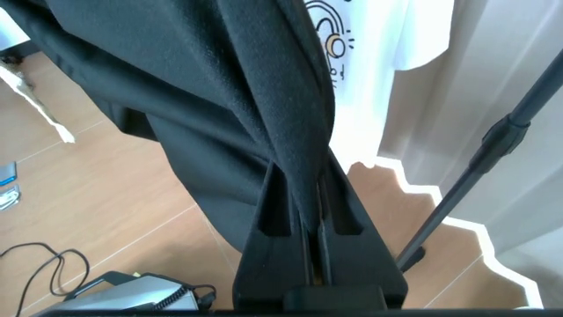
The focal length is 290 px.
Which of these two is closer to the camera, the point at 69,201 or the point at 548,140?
the point at 548,140

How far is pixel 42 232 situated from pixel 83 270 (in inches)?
11.62

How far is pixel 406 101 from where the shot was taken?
39.60 inches

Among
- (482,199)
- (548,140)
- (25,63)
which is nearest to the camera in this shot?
(548,140)

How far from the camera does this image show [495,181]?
3.100ft

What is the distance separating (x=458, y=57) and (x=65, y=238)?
1.553 meters

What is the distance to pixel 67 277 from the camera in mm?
1046

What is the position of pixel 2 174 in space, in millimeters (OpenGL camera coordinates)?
(-1367, -86, -1360)

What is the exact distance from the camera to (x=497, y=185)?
94.7 cm

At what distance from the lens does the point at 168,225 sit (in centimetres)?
114.5

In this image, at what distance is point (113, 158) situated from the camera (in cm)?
138.3

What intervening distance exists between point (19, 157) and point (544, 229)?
7.398ft

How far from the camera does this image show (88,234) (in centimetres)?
115.1

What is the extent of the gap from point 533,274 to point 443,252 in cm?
28.8

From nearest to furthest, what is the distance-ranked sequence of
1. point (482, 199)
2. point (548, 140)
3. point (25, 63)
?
point (548, 140) < point (482, 199) < point (25, 63)

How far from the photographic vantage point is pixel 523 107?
0.998ft

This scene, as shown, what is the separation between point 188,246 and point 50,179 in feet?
2.722

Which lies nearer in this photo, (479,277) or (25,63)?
(479,277)

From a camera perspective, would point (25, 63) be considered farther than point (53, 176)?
Yes

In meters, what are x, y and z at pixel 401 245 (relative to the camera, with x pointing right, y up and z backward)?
(0.432, -0.314, -1.006)

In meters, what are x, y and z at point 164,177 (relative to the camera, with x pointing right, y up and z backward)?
(-0.527, -0.091, -1.283)

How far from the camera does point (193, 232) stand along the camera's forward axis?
3.679ft

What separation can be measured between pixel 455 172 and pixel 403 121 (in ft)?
0.867
